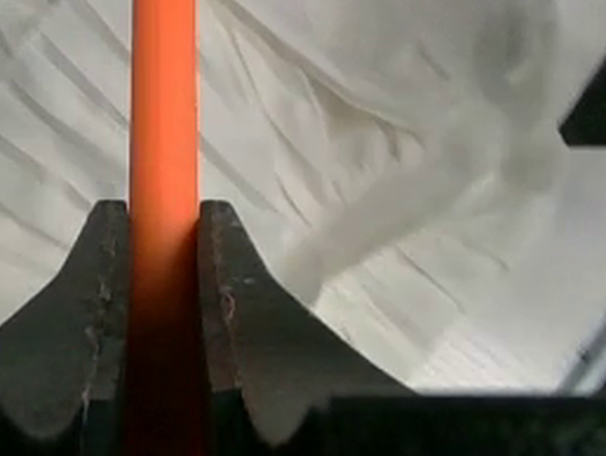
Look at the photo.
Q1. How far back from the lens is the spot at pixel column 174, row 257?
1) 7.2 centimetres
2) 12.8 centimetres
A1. 2

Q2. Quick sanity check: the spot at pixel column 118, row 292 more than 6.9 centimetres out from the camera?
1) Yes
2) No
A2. 1

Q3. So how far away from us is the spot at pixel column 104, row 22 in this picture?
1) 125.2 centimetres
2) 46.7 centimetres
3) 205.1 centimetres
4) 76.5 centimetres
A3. 2

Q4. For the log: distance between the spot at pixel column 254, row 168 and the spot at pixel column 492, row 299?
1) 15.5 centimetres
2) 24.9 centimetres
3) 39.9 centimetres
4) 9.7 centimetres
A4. 1

